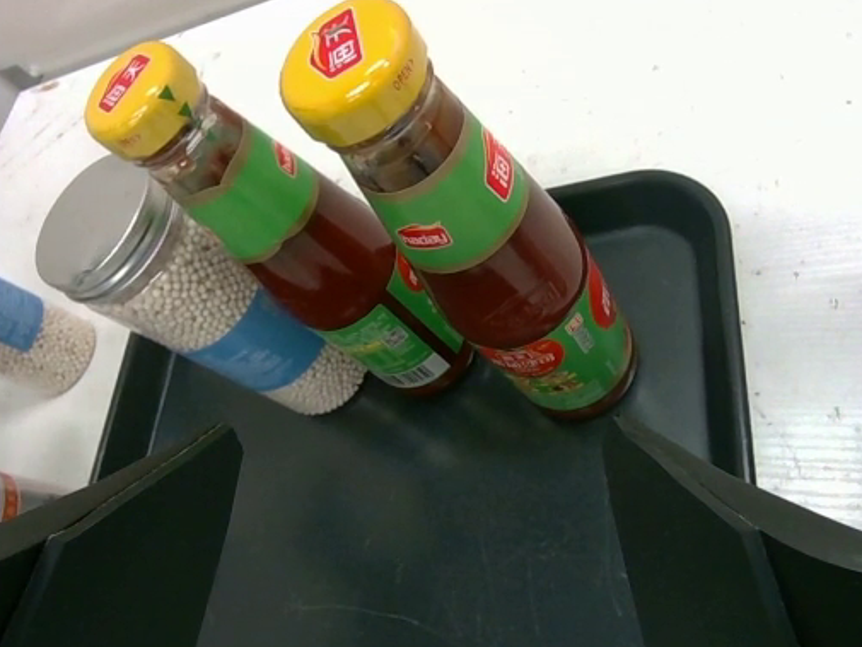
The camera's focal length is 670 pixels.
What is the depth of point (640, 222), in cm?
30.9
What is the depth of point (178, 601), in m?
0.115
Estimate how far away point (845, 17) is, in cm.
30.8
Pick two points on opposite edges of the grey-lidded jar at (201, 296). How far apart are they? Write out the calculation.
Physical span ≈ 15.5 cm
Opposite edges: (57, 203), (354, 394)
Apparent span = √((354 - 57)² + (394 - 203)²) = 353 px
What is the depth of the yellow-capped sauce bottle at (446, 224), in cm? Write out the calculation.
Physical span ≈ 4.0 cm
Opposite edges: (405, 257), (522, 167)
Apparent span = √((522 - 405)² + (257 - 167)²) = 148 px
Depth = focal length × physical span / apparent span = 670 × 4.0 / 148 = 18.1 cm
